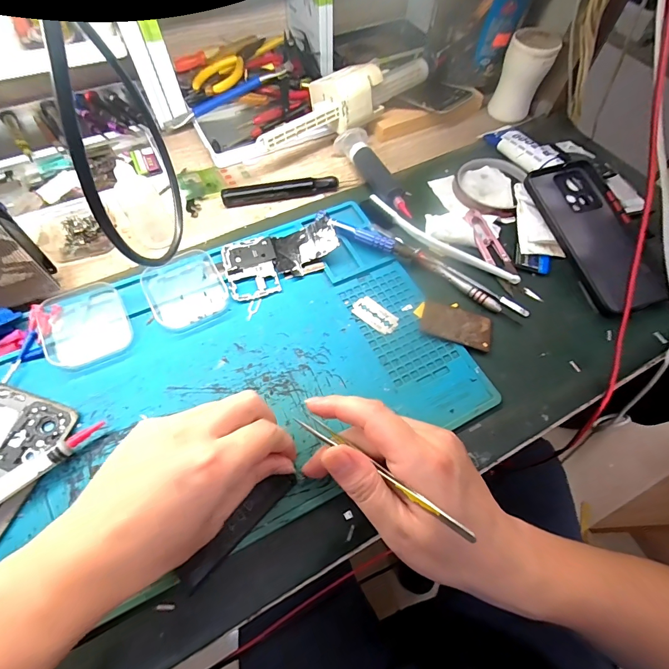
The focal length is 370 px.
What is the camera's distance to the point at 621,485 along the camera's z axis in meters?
1.07

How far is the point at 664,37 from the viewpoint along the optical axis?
0.775 feet

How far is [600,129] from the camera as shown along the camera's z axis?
46.1cm

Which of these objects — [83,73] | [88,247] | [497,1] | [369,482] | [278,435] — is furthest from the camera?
[83,73]

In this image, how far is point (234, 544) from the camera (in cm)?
23.9

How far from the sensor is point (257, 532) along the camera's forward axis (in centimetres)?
24.4

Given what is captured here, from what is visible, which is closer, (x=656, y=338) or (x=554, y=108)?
(x=656, y=338)

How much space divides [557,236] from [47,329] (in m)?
0.47

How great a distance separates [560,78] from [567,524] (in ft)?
1.86

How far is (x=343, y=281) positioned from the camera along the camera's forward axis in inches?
13.68

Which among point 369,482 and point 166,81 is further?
point 166,81

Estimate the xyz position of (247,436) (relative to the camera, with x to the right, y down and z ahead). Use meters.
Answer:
(-0.050, 0.059, 0.214)

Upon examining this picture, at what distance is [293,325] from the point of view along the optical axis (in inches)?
12.70

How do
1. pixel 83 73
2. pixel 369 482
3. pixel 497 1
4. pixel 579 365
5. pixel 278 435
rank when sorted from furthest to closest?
pixel 83 73 > pixel 497 1 > pixel 579 365 > pixel 278 435 > pixel 369 482

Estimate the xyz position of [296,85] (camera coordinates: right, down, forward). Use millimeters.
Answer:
(-49, -322, 480)

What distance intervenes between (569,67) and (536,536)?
19.27 inches

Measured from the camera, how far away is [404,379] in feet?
0.99

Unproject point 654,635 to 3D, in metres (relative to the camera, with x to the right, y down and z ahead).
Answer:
(0.189, 0.178, 0.219)

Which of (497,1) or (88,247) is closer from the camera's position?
(88,247)

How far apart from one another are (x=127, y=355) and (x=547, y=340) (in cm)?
35.7

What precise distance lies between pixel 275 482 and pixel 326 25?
0.52 meters

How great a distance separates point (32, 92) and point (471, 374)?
0.61 meters

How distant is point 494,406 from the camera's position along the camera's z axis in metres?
0.29
